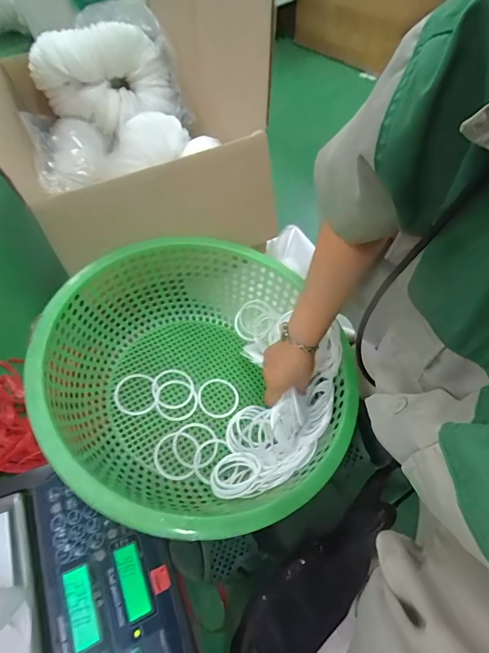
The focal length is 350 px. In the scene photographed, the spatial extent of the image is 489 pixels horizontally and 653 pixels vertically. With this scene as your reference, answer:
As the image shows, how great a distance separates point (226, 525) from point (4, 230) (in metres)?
0.997

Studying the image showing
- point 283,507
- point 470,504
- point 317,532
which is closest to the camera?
point 470,504

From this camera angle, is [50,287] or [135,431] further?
[50,287]

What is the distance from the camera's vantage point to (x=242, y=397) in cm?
60.3

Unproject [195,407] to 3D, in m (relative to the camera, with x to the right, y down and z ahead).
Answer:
(-0.079, 0.131, 0.573)

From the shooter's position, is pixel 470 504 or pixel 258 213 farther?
pixel 258 213

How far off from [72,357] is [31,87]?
0.680 metres

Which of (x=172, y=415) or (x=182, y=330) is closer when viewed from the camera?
(x=172, y=415)

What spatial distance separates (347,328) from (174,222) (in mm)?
361

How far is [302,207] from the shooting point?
3.336 ft

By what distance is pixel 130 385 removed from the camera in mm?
566

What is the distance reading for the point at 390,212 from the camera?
26.5cm

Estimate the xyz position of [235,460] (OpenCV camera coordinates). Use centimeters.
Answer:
(-1.4, 20.1, 53.1)

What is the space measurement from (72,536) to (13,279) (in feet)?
2.907

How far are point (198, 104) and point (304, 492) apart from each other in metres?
1.147

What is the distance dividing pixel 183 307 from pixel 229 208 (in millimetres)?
196

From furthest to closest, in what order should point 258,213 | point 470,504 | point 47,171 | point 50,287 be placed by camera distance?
point 50,287
point 47,171
point 258,213
point 470,504

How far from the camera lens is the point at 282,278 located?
0.594 m

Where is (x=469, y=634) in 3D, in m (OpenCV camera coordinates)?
(0.104, 0.143, 0.164)

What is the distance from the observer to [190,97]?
103.8 cm

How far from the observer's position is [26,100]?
2.637 feet

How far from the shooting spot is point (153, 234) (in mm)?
588

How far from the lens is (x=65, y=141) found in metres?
0.831
